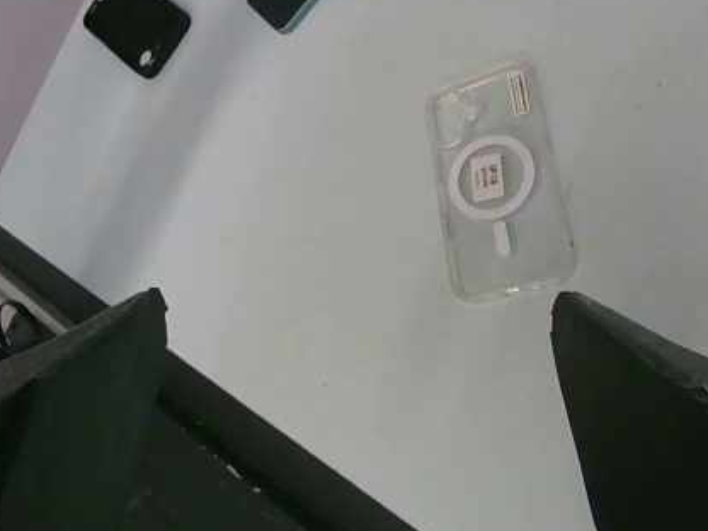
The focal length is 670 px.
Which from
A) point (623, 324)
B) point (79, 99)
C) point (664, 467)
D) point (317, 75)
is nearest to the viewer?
point (664, 467)

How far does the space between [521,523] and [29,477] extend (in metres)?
0.331

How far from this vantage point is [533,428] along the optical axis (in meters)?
0.378

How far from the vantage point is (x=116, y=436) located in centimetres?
12.2

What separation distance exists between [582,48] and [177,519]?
16.92 inches

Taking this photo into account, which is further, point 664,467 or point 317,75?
point 317,75

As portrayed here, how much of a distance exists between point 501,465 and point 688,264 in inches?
5.98

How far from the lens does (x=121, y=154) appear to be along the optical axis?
0.633 meters

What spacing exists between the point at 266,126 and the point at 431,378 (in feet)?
0.823

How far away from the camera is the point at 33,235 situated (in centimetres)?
68.1

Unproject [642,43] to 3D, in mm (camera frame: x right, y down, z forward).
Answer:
(175, -134, 391)

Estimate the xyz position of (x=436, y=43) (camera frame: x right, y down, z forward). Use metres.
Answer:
(0.059, -0.160, 0.470)

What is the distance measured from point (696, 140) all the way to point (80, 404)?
35.9cm

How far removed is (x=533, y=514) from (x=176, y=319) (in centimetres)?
31.4

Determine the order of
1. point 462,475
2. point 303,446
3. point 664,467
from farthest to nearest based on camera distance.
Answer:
1. point 303,446
2. point 462,475
3. point 664,467

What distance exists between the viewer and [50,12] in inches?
29.57

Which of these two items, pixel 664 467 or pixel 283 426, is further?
pixel 283 426

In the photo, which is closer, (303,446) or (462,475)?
(462,475)

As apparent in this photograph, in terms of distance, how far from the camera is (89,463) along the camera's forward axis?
0.111m

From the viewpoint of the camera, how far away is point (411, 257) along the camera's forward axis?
443 millimetres

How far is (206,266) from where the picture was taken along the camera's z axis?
541 mm

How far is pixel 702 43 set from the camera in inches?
14.66

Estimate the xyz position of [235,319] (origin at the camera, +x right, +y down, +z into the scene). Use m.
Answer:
(-0.090, 0.040, 0.512)
